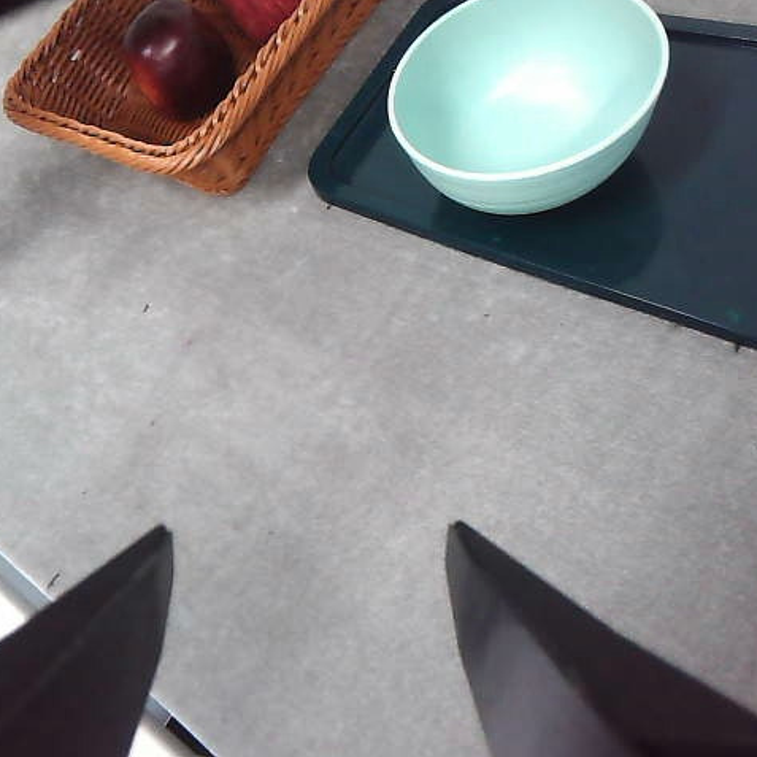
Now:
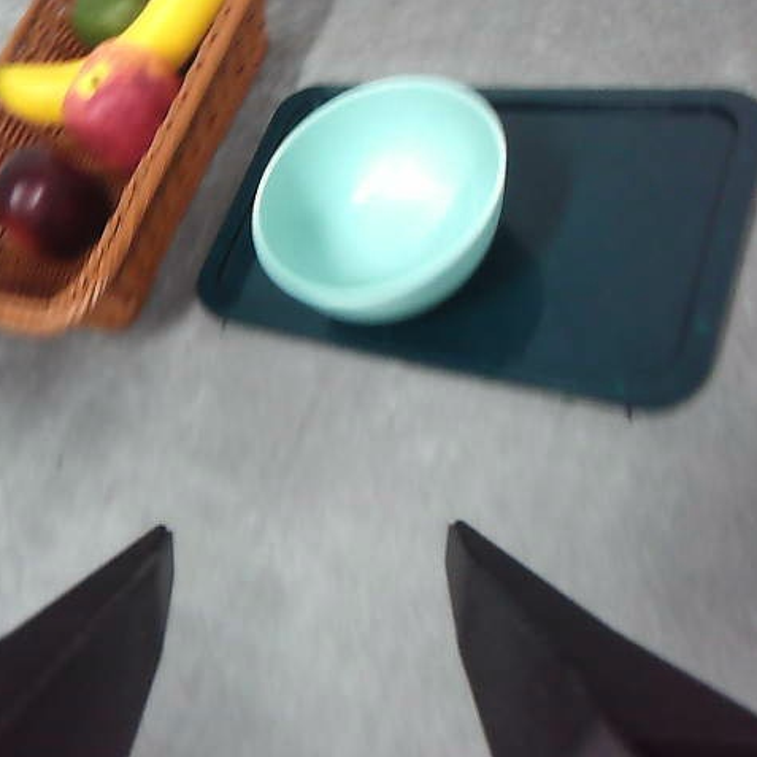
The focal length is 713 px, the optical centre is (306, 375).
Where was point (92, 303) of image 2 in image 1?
[210, 152]
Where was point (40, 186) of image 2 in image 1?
[175, 37]
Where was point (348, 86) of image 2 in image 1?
out of view
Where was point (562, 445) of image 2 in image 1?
[660, 365]
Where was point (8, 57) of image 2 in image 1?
out of view
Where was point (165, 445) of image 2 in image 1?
[252, 307]
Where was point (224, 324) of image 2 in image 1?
[330, 204]
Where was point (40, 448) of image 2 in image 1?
[128, 292]
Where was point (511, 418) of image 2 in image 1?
[611, 332]
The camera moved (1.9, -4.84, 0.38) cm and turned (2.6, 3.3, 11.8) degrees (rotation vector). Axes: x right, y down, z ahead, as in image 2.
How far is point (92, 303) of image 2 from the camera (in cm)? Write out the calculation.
In image 1: (210, 152)
Lens distortion: small
Corrected for the turn = (210, 152) rotated by (-2.6, -3.3, -11.8) degrees = (129, 213)
Shift in y = 213 - 303 = -90 px
Pixels from centre = 213 - 375 = -162 px
Depth = (focal length · move down - pixels from centre · move ahead) / shift = (713 · (-4.84) - (-162) · 0.38) / (-90) = (-3450.92 - (-61.56)) / (-90) = -3389.36 / (-90) = 37.7 cm
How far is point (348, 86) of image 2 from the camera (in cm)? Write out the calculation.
In image 1: out of view, so can't triangulate
Depth by eye ≈ 44.2 cm
